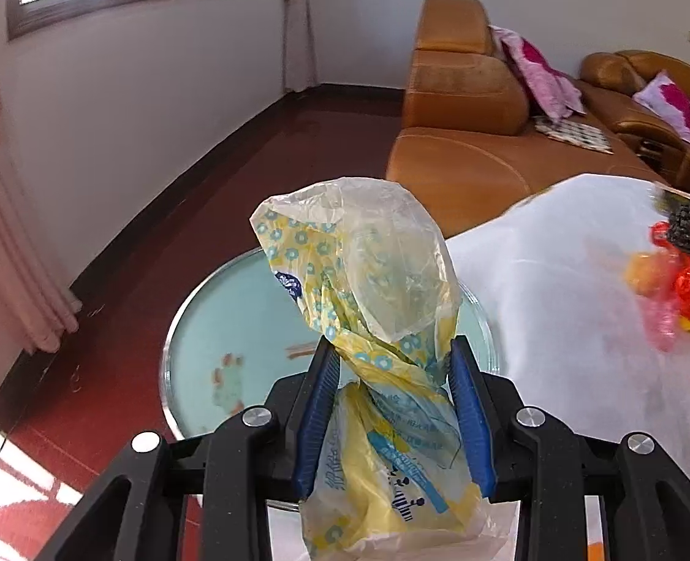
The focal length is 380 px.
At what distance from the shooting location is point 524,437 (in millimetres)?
68

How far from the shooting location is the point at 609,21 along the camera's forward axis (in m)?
1.66

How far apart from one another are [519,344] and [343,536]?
18.1 cm

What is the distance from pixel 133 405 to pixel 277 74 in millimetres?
2073

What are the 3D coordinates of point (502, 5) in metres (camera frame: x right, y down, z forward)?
(0.993, -1.815, 1.854)

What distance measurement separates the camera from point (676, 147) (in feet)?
4.34

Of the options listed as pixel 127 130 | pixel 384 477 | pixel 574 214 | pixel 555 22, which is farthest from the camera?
pixel 555 22

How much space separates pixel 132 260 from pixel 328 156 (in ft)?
3.67

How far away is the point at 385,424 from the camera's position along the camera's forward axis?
0.10 metres

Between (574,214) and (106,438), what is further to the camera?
(106,438)

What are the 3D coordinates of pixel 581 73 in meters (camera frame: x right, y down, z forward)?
(1.599, -1.421, 1.948)

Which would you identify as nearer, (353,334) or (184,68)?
(353,334)

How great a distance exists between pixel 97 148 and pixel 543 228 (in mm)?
1245

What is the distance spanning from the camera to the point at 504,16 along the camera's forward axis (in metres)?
1.90

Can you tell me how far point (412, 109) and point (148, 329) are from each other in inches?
41.76

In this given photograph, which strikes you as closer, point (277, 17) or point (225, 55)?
point (225, 55)

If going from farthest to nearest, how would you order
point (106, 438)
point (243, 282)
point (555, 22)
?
point (555, 22), point (106, 438), point (243, 282)

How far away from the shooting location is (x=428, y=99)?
1.09 metres

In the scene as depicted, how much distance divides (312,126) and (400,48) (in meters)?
0.83

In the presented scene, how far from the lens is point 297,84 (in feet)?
7.51

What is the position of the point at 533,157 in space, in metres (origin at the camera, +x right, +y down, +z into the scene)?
(0.551, -0.362, 0.976)

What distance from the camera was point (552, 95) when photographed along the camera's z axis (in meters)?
1.21

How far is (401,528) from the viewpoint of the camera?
80 mm
